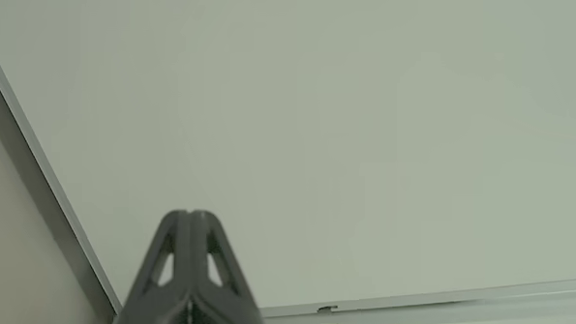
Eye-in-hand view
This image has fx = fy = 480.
**Distance from camera: which is greater, the spot at pixel x=3, y=38 or the spot at pixel x=171, y=189?**
The spot at pixel x=171, y=189.

**Distance from camera: which is greater, the spot at pixel x=571, y=140 or the spot at pixel x=181, y=41?**
The spot at pixel x=571, y=140.

**Between the spot at pixel x=172, y=12 and the spot at pixel x=571, y=140, how far is it? Use cm. Round it. Don't use digits.**
Fifty-six centimetres.

